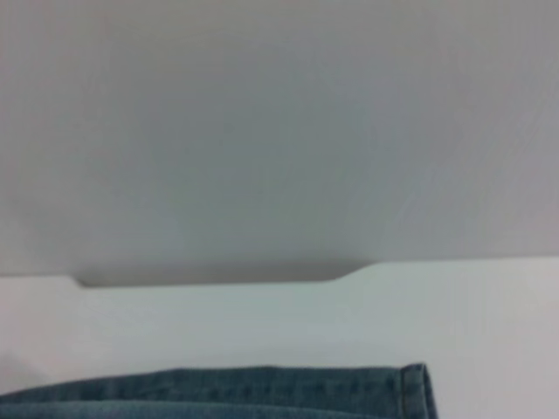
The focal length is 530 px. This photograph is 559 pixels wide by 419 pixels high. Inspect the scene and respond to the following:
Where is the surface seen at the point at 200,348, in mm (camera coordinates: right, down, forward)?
(-79, 129, 494)

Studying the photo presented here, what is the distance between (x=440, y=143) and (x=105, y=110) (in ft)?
0.93

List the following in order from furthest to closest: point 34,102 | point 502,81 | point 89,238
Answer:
point 89,238, point 34,102, point 502,81

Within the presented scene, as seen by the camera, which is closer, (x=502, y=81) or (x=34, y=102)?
(x=502, y=81)

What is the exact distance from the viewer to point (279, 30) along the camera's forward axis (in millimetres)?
374

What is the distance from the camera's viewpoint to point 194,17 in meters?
0.38

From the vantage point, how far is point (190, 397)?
1.438 feet

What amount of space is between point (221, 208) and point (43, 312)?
0.891ft

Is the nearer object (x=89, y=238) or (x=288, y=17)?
(x=288, y=17)

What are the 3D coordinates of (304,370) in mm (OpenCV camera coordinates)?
(15, 128, 425)

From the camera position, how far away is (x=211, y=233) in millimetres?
547

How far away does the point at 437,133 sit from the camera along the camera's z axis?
39.9 centimetres

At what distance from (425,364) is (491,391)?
0.05m

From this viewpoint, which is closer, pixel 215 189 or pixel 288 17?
pixel 288 17

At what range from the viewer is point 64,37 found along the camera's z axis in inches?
16.34

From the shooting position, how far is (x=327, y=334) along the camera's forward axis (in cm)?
45.9

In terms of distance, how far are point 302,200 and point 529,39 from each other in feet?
0.73

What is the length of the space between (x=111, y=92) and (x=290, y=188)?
17.3cm

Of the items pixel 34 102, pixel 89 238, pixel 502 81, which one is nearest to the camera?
pixel 502 81

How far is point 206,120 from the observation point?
17.59 inches

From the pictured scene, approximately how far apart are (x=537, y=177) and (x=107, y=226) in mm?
426

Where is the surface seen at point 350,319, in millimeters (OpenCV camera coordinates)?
(57, 95, 466)

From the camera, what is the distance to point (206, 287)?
0.56 meters
